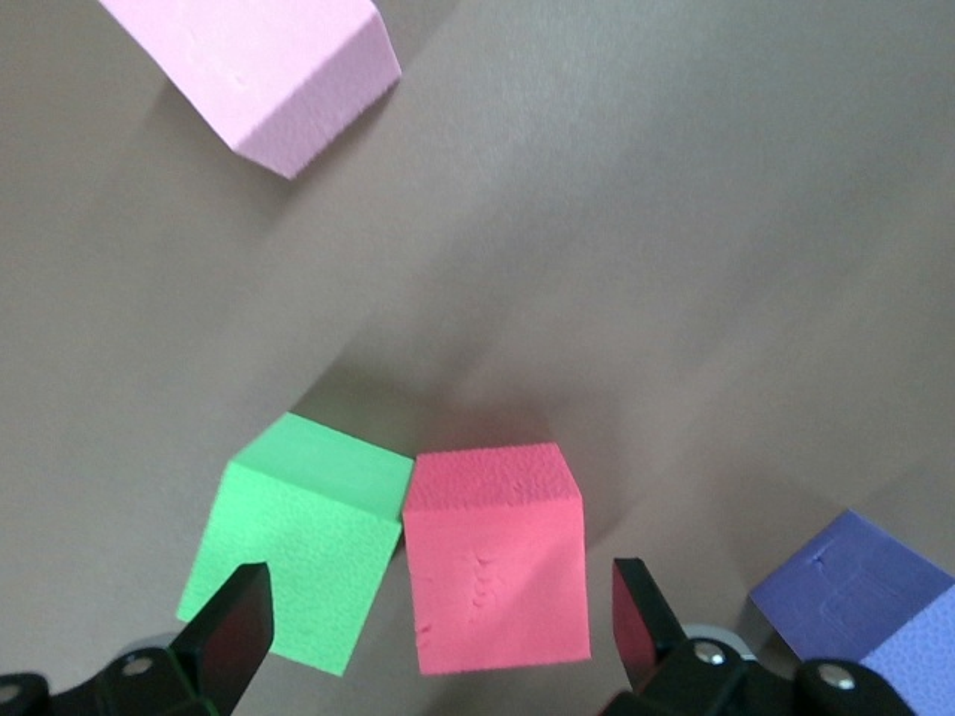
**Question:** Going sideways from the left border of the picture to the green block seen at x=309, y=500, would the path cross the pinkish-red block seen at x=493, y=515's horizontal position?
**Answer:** no

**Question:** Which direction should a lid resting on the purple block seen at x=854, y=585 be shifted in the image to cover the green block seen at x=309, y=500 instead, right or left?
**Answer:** left

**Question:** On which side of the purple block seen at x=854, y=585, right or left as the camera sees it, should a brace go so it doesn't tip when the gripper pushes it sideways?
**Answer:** right

